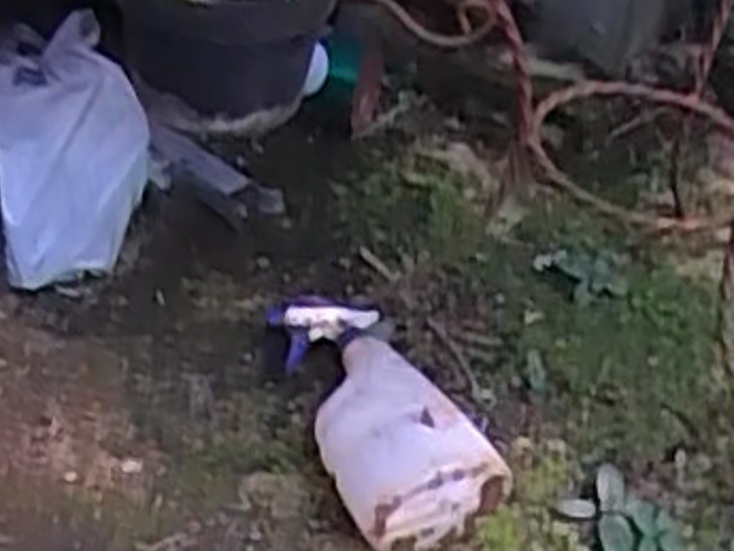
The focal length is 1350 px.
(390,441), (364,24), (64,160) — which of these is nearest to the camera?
(390,441)

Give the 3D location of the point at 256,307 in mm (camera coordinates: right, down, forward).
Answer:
(-98, 28, 1196)

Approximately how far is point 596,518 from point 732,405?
0.17 m

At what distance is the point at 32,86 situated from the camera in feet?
3.80

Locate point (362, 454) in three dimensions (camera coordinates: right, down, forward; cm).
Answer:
(-0.3, 13.4, 101.4)

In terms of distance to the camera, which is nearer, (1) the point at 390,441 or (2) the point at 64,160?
(1) the point at 390,441

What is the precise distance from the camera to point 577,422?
1.15m

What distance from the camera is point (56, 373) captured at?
1121mm

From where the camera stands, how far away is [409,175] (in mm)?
1374

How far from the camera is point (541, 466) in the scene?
3.611 feet

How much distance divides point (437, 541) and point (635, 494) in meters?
0.17

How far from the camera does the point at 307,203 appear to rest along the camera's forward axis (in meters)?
1.35

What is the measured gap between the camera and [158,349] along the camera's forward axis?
1169mm

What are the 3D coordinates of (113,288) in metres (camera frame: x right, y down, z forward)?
(-0.228, 0.011, 1.205)

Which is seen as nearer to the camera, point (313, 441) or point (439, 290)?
point (313, 441)

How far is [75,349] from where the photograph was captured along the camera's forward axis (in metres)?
1.14

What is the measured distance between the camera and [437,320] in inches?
47.77

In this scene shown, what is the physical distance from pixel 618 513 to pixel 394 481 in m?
0.20

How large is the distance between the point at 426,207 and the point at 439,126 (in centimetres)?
14.9

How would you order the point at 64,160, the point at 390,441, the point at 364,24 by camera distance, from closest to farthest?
the point at 390,441, the point at 64,160, the point at 364,24

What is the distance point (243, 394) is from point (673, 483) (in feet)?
1.18

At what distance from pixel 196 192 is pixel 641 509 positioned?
1.699 ft

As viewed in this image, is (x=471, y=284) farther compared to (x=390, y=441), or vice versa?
(x=471, y=284)
